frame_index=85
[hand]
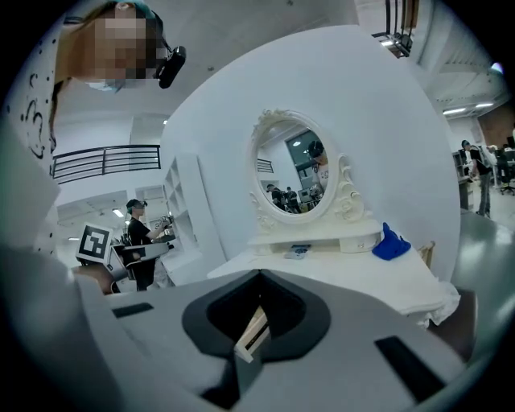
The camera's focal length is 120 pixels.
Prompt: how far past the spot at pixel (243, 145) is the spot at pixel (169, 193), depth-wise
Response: roughly 78 centimetres

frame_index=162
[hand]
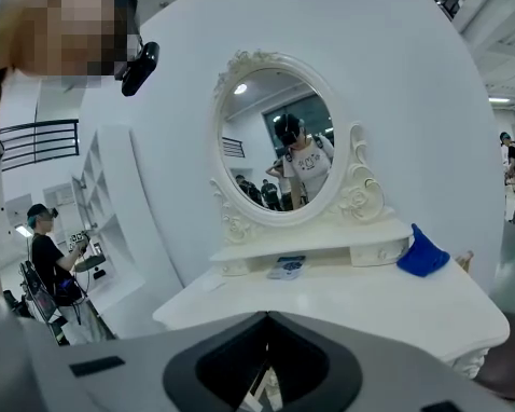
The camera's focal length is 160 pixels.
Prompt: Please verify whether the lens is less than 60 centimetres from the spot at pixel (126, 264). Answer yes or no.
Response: no

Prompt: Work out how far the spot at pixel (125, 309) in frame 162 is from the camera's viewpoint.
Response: roughly 74 centimetres

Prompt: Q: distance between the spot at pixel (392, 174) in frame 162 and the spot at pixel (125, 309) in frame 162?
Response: roughly 150 centimetres

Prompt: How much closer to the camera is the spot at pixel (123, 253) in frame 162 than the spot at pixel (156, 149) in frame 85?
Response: 147 centimetres

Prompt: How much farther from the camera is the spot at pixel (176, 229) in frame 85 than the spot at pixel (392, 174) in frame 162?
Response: 121 centimetres

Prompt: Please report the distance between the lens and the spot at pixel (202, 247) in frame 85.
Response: roughly 117 centimetres

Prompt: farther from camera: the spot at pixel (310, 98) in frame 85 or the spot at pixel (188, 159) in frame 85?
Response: the spot at pixel (188, 159) in frame 85

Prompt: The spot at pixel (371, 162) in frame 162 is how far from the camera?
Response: roughly 45 centimetres

